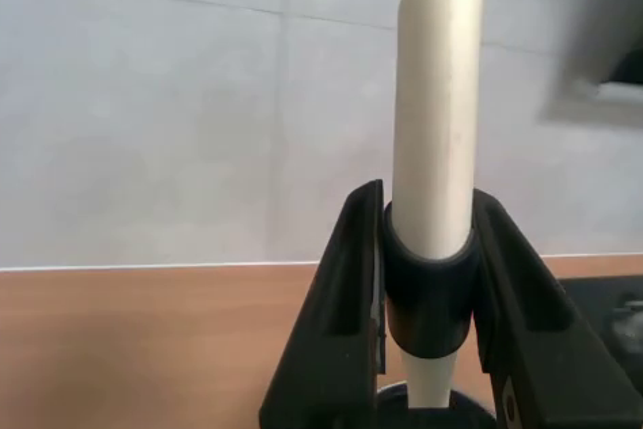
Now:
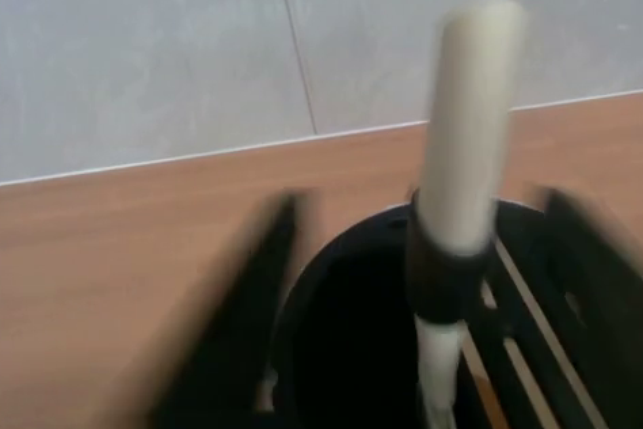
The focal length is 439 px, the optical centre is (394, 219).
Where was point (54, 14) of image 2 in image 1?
[77, 139]
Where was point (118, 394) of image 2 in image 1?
out of view
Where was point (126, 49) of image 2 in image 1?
[131, 172]
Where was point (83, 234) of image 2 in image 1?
[62, 333]
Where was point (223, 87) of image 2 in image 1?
[206, 210]
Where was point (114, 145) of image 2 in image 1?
[87, 243]
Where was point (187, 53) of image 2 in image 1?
[184, 183]
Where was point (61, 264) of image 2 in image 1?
[43, 364]
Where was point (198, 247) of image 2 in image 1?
[178, 357]
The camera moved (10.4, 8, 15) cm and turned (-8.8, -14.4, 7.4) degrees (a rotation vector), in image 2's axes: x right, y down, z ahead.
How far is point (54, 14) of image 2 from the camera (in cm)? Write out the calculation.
In image 1: (77, 139)
Lens distortion: too large to triangulate
Estimated depth ≈ 48.7 cm
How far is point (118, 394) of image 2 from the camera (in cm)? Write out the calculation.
In image 1: out of view, so can't triangulate
Estimated depth ≈ 34.7 cm
